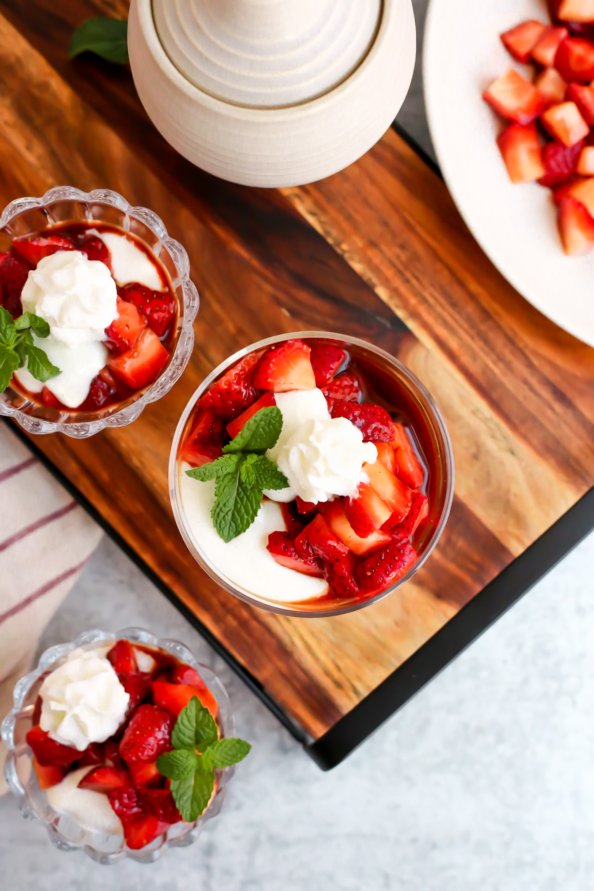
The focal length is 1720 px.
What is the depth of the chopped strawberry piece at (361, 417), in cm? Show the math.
Edges: (331, 417), (393, 424)
True size: about 2.2 cm
Size in pixels = sqrt((393 - 331)^2 + (424 - 417)^2) = 62 px
Depth = focal length * true size / size in pixels = 1720 * 2.2 / 62 = 61.0 cm
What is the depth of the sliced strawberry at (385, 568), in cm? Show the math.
Edges: (357, 584), (413, 548)
True size: about 2.3 cm
Size in pixels = sqrt((413 - 357)^2 + (584 - 548)^2) = 67 px
Depth = focal length * true size / size in pixels = 1720 * 2.3 / 67 = 59.0 cm
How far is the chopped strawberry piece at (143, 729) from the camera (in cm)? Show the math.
Edges: (146, 703), (146, 761)
True size: about 2.1 cm
Size in pixels = 761 - 703 = 58 px
Depth = focal length * true size / size in pixels = 1720 * 2.1 / 58 = 62.3 cm
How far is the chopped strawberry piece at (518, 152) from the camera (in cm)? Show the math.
Edges: (513, 122), (528, 181)
True size: about 2.3 cm
Size in pixels = sqrt((528 - 513)^2 + (181 - 122)^2) = 61 px
Depth = focal length * true size / size in pixels = 1720 * 2.3 / 61 = 64.9 cm
